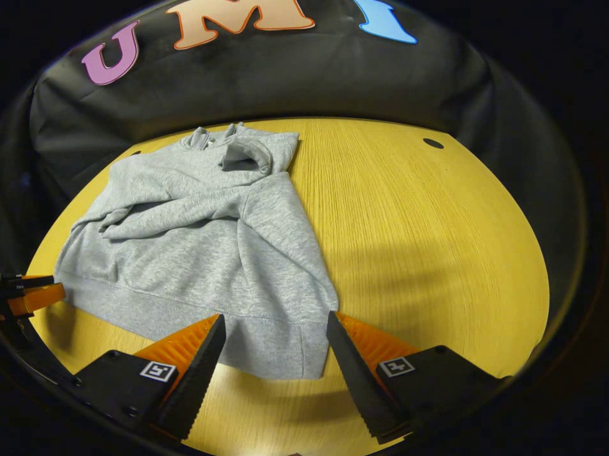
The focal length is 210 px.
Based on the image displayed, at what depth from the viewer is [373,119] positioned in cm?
48.3

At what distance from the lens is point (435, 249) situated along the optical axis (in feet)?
0.615

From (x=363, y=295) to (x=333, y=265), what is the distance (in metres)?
0.041

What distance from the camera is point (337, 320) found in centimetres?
12.8

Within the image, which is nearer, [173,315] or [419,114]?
[173,315]

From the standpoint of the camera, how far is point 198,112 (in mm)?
449

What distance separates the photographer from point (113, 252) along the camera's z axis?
0.573ft

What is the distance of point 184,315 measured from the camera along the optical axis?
5.46 inches

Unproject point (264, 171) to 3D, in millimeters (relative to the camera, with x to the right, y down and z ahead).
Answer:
(-46, -77, 235)

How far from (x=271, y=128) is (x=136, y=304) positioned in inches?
18.30

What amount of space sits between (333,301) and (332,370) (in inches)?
2.50

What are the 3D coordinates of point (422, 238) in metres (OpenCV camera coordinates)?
(0.130, 0.012, 0.198)

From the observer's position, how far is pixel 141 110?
15.06 inches

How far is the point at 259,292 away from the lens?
0.153 m

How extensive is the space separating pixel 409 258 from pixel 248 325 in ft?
0.523

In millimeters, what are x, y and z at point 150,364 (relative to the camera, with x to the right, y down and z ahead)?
(-65, 70, 51)

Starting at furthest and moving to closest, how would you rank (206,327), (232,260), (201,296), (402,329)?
(232,260)
(201,296)
(402,329)
(206,327)

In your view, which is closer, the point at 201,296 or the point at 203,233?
the point at 201,296

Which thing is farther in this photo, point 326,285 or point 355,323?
point 326,285

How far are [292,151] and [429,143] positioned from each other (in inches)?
13.98

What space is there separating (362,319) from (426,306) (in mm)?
62

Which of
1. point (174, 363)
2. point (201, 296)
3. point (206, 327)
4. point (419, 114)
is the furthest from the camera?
point (419, 114)

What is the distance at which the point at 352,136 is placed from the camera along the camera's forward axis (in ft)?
1.268
